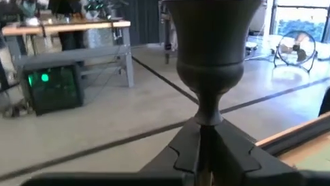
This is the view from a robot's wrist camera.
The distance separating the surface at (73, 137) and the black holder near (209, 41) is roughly 2.14m.
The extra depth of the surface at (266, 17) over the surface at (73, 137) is 2.76m.
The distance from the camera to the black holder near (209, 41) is 0.08m.
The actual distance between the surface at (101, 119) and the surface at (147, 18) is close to 3.48m.
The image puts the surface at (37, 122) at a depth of 2.28m.
